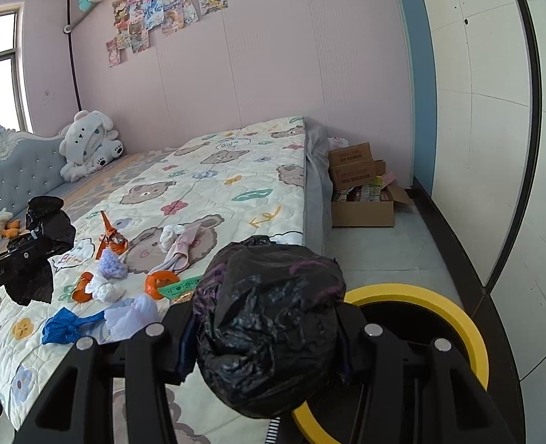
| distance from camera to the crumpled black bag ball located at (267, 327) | 72 mm |
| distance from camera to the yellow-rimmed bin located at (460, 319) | 261 mm |
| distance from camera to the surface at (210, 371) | 70 mm |
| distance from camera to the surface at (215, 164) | 1023 mm |
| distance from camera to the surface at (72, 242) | 193 mm |
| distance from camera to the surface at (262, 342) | 70 mm |
